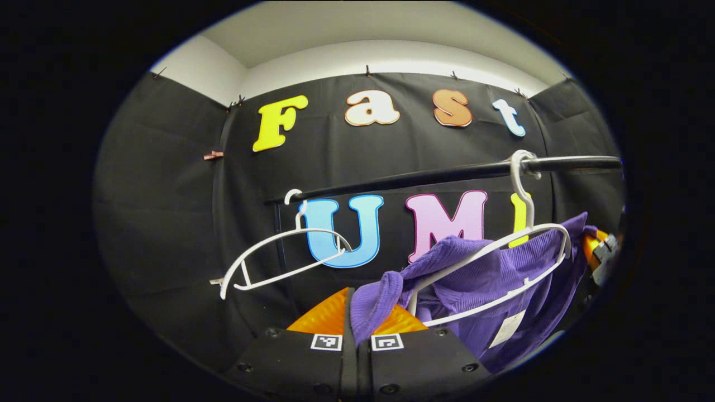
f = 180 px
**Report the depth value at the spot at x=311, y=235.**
roughly 67.4cm

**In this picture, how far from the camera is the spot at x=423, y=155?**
roughly 65.6cm

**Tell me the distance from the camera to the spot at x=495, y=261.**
roughly 13.6cm

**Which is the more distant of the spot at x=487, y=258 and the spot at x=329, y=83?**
the spot at x=329, y=83

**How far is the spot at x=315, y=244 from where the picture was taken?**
roughly 67.2cm

